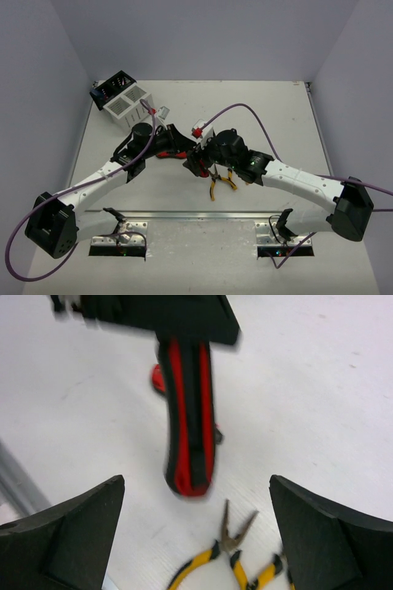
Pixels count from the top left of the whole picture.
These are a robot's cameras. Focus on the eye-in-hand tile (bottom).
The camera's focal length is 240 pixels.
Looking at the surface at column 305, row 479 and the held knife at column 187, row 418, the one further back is the surface at column 305, row 479.
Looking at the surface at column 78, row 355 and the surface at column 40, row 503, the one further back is the surface at column 78, row 355.
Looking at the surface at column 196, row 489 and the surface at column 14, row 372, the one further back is the surface at column 14, row 372.
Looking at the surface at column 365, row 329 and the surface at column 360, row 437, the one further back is the surface at column 365, row 329.
